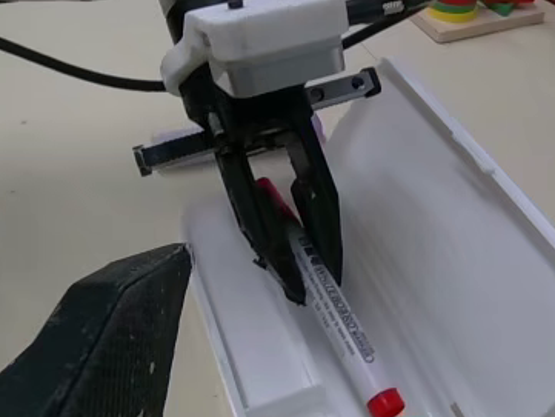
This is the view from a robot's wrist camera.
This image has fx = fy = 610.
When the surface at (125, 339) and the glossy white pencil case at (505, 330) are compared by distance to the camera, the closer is the surface at (125, 339).
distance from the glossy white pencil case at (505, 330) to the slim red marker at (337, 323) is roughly 7 cm
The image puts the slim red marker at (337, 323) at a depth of 27 cm.
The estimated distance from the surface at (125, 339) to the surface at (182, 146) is 23 cm.
